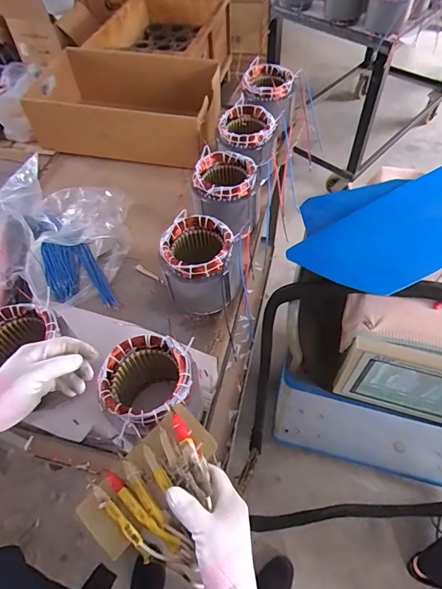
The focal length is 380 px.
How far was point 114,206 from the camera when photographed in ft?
3.365

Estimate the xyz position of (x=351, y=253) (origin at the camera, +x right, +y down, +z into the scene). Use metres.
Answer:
(0.299, -0.095, 0.868)

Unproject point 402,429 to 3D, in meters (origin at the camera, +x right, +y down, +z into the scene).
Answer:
(0.608, 0.453, 1.272)

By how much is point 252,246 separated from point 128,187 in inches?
16.33

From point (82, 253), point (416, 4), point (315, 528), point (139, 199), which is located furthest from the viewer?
point (416, 4)

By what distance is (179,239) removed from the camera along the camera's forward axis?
2.590 ft

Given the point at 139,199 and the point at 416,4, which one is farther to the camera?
the point at 416,4

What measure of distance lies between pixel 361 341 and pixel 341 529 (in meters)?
0.941

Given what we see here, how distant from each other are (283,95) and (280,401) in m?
1.007

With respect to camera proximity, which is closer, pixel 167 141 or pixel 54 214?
pixel 54 214

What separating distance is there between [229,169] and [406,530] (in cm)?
124.9

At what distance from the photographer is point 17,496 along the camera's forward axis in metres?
1.480

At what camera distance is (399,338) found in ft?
2.210

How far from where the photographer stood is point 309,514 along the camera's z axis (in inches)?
37.46

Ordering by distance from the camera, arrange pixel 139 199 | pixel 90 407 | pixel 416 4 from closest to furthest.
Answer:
pixel 90 407 → pixel 139 199 → pixel 416 4

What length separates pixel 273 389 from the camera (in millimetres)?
1423

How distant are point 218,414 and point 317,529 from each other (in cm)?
51.3

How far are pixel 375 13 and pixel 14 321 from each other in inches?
69.78

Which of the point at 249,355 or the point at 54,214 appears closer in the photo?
the point at 54,214

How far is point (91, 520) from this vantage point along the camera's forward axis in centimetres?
45.4

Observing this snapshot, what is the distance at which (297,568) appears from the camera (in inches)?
49.20

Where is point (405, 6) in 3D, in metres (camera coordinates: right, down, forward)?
(0.726, -1.136, 1.481)

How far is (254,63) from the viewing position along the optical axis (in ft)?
3.737
